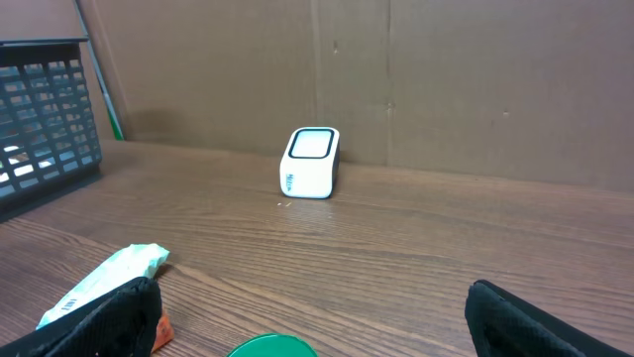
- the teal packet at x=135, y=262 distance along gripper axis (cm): 22.4
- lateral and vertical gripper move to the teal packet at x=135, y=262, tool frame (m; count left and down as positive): [+0.210, +0.173]
